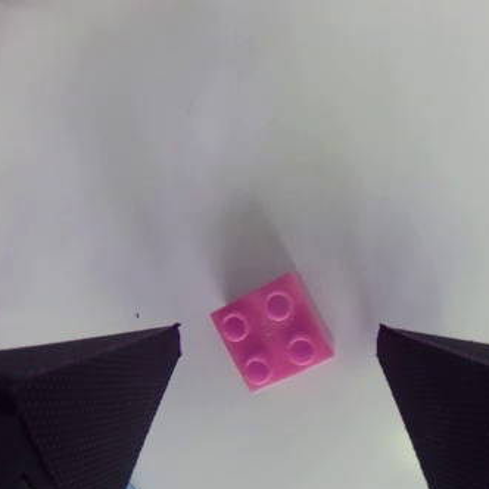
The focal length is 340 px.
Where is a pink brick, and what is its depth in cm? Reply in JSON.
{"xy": [273, 332], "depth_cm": 10.8}
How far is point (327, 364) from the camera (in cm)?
12.0
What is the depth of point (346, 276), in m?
0.121
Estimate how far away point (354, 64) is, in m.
0.124
